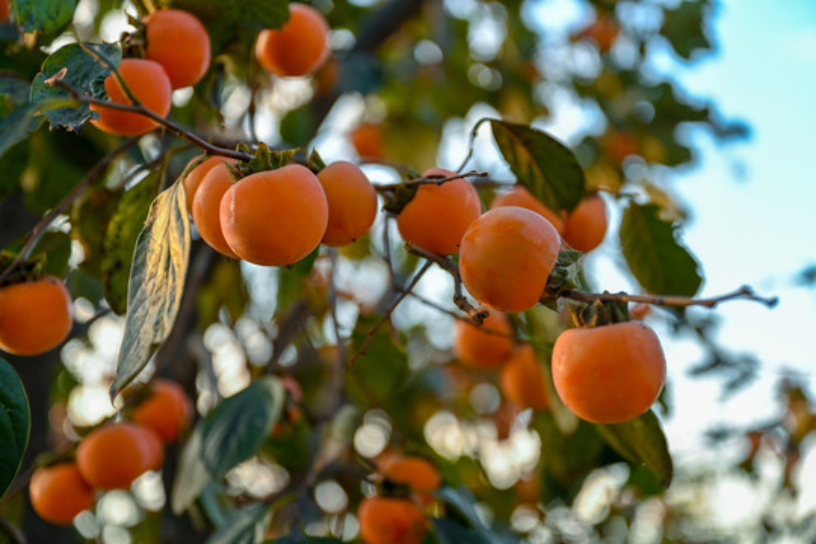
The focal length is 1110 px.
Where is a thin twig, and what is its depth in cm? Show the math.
Location: (670, 299)
Edges: (559, 295), (778, 299)
Apparent size = √((778 - 559)² + (299 - 295)²) = 219 px
Actual size ≈ 11.5 cm
Depth = focal length · actual size / apparent size = 1110 · 11.5 / 219 = 58.3 cm
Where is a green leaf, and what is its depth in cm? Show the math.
Location: (154, 283)
Edges: (114, 396), (180, 180)
Apparent size = √((180 - 114)² + (396 - 180)²) = 226 px
Actual size ≈ 12.6 cm
Depth = focal length · actual size / apparent size = 1110 · 12.6 / 226 = 61.9 cm
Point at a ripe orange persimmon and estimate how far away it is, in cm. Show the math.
Location: (609, 370)
Edges: (553, 377), (665, 366)
Apparent size = √((665 - 553)² + (377 - 366)²) = 113 px
Actual size ≈ 6.5 cm
Depth = focal length · actual size / apparent size = 1110 · 6.5 / 113 = 63.8 cm
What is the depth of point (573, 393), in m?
0.649
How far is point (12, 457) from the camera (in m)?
0.734
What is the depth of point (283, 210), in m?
0.617
